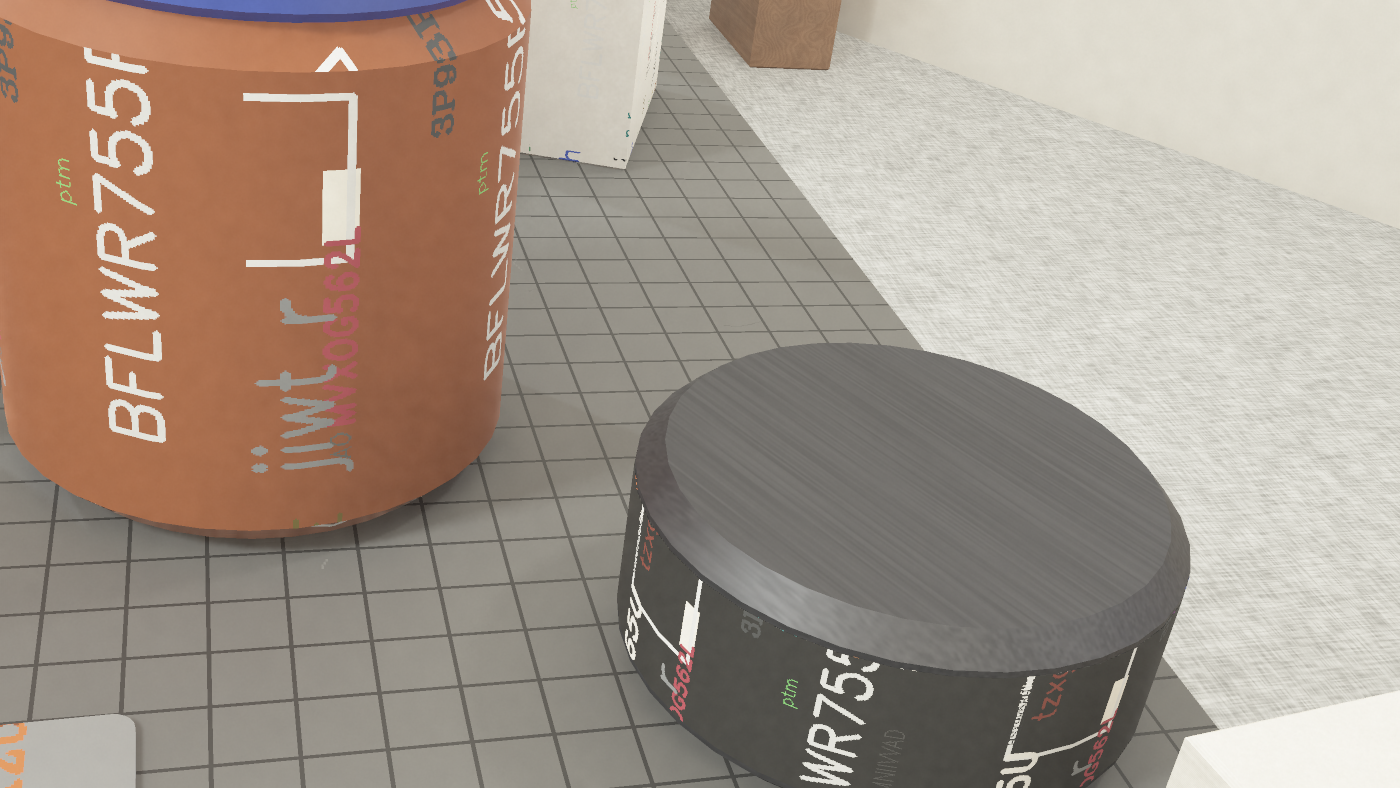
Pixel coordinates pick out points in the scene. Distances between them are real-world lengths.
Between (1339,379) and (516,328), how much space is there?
2.166m

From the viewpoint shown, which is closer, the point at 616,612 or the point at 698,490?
the point at 698,490

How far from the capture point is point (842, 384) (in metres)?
0.258

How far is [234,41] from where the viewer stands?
0.213 m

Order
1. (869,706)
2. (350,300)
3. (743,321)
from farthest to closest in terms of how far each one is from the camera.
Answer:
1. (743,321)
2. (350,300)
3. (869,706)

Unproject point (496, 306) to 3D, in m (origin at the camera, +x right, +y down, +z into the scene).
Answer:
(-0.035, -0.015, 0.267)

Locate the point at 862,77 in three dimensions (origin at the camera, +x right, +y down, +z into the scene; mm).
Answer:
(329, -641, 3181)

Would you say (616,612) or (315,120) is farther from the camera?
(616,612)

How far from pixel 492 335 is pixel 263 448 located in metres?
0.045

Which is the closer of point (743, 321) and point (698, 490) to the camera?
point (698, 490)

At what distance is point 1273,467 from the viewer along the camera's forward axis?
2025 millimetres

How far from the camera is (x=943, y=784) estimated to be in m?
0.214

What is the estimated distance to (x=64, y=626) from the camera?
235mm

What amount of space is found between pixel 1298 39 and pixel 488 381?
286.9 centimetres

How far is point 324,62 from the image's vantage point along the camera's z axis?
0.710 ft

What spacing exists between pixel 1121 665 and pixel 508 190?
0.399 feet

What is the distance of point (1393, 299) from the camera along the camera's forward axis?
255.3 cm

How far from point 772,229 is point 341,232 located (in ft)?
0.592

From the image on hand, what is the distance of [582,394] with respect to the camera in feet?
1.026

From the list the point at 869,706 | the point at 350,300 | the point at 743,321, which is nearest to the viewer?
the point at 869,706

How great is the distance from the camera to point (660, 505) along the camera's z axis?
0.225 meters

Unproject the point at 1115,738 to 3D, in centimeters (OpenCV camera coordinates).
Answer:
(6.0, 5.0, 22.7)

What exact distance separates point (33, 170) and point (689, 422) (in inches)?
4.03
